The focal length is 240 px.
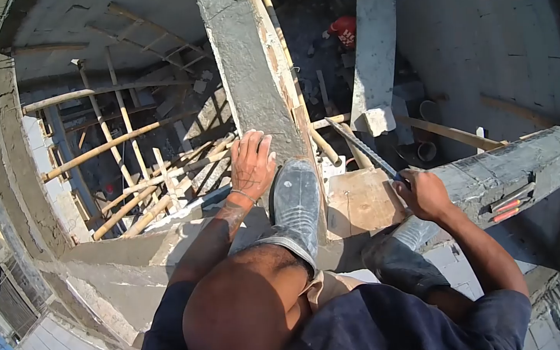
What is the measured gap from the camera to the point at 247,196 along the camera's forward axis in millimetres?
464

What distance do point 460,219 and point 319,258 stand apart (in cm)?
39.8

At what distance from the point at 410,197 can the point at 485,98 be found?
1659mm

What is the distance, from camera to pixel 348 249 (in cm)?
59.1

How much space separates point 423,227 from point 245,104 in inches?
19.53

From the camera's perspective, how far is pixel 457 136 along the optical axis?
105.2cm

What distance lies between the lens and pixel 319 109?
9.788ft

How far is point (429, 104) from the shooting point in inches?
76.59

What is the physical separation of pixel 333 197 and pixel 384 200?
186mm

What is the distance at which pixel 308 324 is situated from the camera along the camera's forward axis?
203mm

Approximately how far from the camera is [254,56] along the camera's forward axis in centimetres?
44.1

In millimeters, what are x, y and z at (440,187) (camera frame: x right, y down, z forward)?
(275, 22, 341)

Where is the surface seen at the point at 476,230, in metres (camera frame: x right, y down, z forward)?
(0.308, 0.087, 0.271)

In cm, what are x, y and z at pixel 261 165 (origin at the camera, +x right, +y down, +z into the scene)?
(-3.5, -1.9, 46.2)

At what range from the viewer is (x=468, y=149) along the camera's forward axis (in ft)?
5.211

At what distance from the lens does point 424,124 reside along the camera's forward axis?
1407 mm

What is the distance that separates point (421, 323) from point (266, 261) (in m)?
0.197

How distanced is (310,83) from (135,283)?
2825 mm
